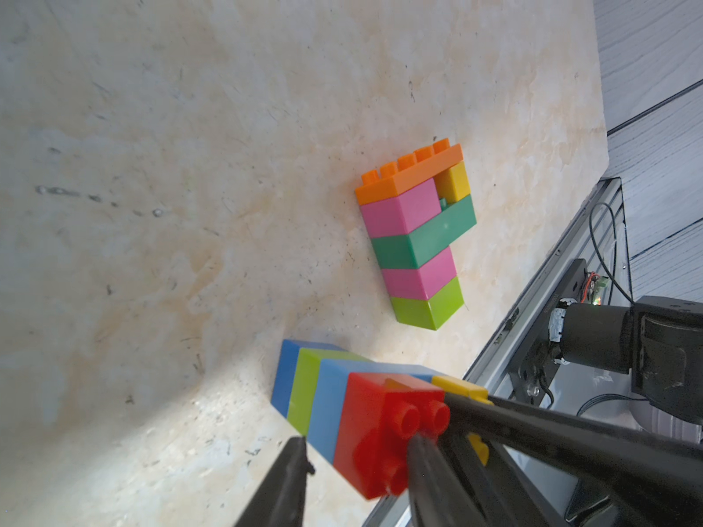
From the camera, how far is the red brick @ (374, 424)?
84 mm.
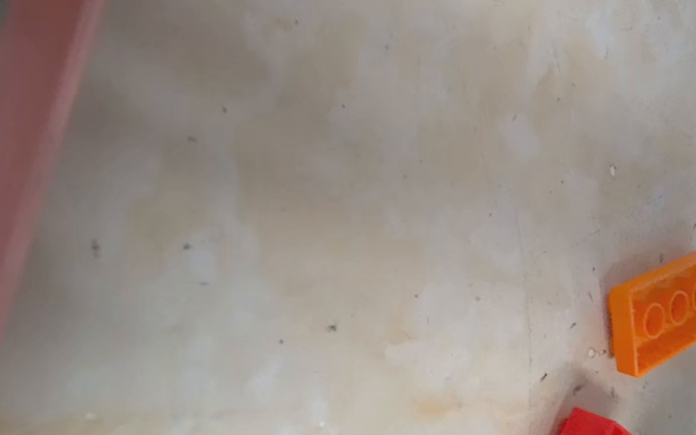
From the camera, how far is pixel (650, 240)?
223 mm.
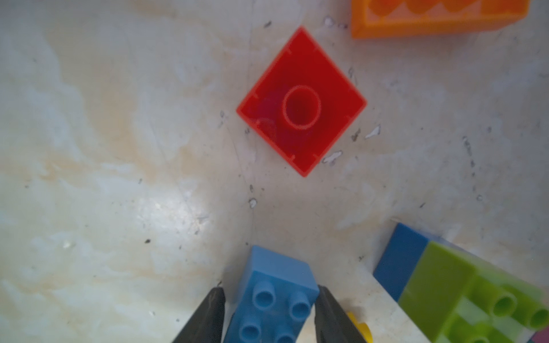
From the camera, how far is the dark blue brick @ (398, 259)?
95 mm.
